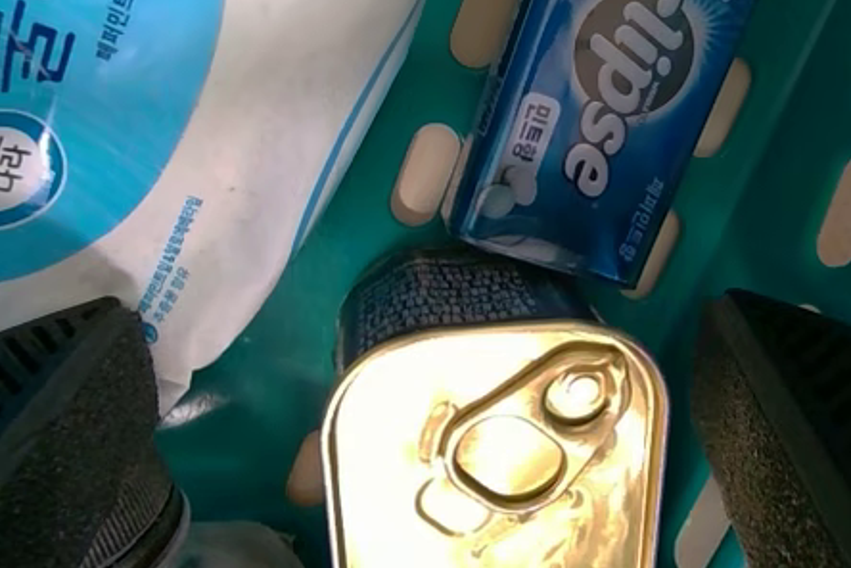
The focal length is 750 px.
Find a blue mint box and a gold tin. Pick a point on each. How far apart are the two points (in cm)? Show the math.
Blue mint box: pixel (629, 45), depth ≈ 12.9 cm
Gold tin: pixel (495, 563), depth ≈ 13.1 cm
Difference across the image ≈ 9.3 cm
Depth difference = 13.1 − 12.9 = 0.2 cm
Distance = √(difference across the image² + depth difference²) = √(9.3² + 0.2²) = 9.3 cm
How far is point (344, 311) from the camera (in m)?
0.154
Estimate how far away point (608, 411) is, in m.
0.123
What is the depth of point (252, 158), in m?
0.109
